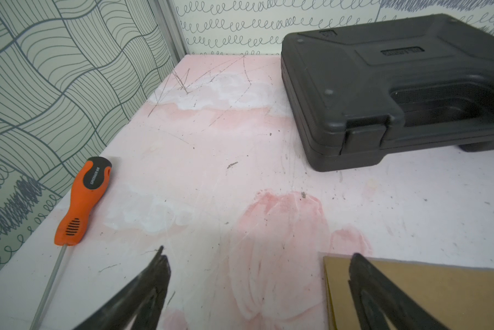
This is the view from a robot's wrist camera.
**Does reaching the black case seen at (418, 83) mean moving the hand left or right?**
Right

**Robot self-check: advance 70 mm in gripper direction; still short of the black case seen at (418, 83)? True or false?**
True

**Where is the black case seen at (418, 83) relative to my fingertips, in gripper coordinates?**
5.8 in right, 2.8 in up, 4.7 in forward

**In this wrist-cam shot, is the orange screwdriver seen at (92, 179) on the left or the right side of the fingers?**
Left

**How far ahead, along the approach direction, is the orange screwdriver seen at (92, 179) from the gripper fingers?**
3.9 in

